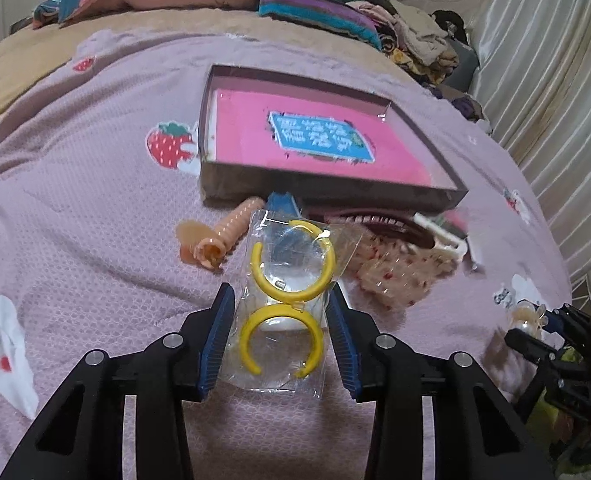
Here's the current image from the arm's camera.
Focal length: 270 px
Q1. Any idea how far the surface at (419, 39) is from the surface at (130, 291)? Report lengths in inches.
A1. 77.7

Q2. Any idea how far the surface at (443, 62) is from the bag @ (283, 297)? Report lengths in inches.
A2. 80.7

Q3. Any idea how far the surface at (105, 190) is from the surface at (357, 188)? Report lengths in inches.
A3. 8.4

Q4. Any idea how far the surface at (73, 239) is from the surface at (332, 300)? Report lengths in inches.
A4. 6.9

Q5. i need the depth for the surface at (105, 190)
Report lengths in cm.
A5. 17.5

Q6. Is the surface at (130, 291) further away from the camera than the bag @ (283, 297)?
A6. yes

